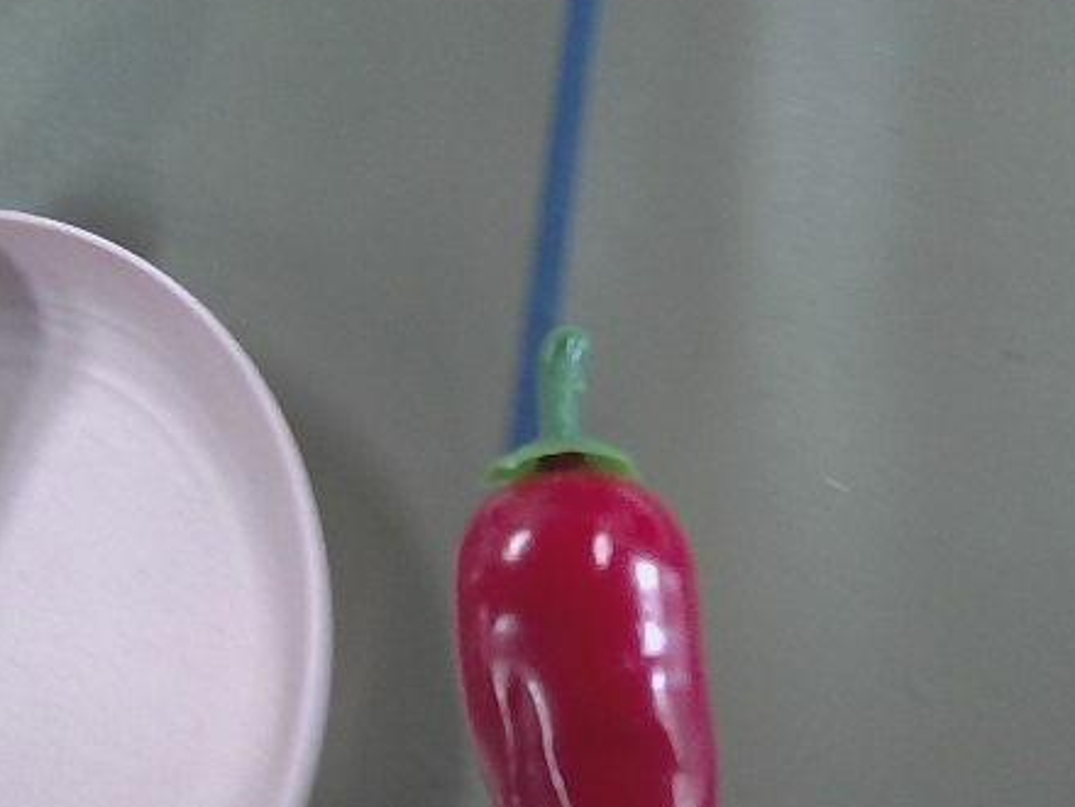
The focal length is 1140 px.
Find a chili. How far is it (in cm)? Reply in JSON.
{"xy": [592, 776], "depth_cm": 13.6}
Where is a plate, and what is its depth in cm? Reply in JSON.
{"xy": [54, 632], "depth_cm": 29.1}
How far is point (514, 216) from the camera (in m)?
0.320
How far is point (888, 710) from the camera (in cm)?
26.5
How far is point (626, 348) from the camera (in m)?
0.303
